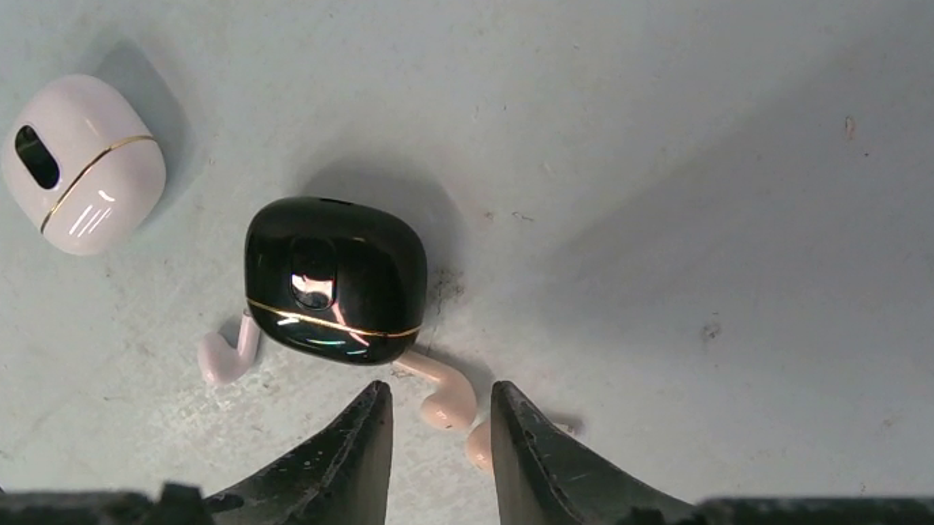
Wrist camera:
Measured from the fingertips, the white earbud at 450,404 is 2 cm away.
